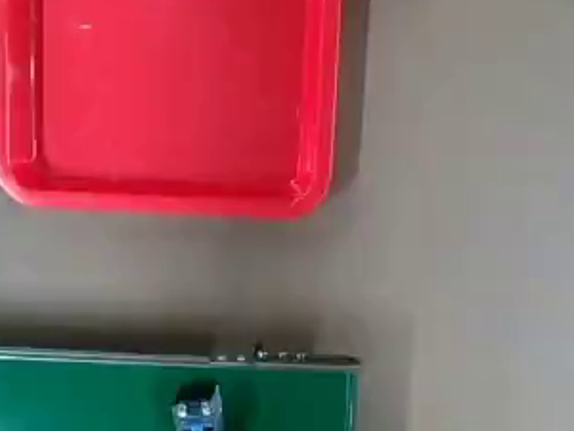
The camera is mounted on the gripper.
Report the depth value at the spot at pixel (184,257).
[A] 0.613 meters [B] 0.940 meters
[A]
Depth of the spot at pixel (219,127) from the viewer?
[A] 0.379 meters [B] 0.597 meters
[B]
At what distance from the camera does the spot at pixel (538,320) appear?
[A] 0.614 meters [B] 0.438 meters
[A]
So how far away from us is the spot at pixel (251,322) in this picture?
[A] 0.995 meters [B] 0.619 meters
[B]
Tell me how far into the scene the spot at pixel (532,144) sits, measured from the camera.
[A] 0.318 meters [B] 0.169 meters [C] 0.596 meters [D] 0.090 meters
[C]
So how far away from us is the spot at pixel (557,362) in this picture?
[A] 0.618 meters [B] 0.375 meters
[A]
